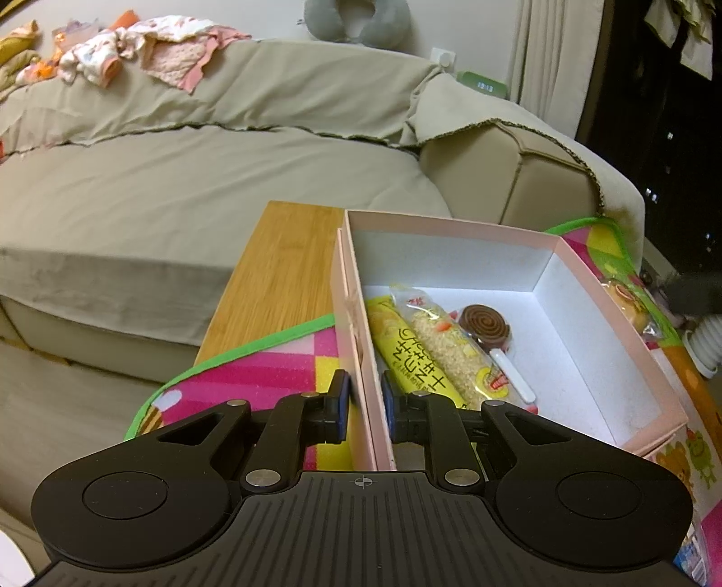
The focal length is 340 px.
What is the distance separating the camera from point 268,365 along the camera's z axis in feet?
0.624

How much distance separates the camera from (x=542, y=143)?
0.351 meters

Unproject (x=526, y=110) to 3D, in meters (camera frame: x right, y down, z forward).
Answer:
(0.401, -0.463, 0.666)

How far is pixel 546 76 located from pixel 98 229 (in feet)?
3.192

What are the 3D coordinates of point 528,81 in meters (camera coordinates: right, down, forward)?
(0.418, -0.547, 0.648)

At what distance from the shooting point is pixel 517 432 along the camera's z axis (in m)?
0.072

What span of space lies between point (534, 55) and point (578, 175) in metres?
0.535

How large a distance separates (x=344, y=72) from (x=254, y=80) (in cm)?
23.9

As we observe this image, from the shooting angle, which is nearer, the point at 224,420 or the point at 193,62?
the point at 224,420

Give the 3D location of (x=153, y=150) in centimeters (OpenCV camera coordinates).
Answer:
(-47.5, -33.6, 60.5)

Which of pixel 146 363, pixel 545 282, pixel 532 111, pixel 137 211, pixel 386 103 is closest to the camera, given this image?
pixel 545 282

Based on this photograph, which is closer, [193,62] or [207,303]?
[207,303]

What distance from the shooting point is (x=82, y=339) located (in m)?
0.497

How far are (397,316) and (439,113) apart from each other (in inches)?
21.61

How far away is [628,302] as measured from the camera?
0.860 feet

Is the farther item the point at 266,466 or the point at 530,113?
the point at 530,113

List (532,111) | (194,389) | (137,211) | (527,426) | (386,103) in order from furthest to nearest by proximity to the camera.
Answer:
(386,103) > (532,111) > (137,211) > (194,389) > (527,426)

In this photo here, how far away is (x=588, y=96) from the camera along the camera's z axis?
21.33 inches

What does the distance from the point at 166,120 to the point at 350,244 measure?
0.941m

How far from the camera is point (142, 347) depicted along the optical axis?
1.638 ft

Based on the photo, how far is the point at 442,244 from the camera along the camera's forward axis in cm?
24.2

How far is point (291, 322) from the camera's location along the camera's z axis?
0.231m

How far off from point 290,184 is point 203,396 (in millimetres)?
444
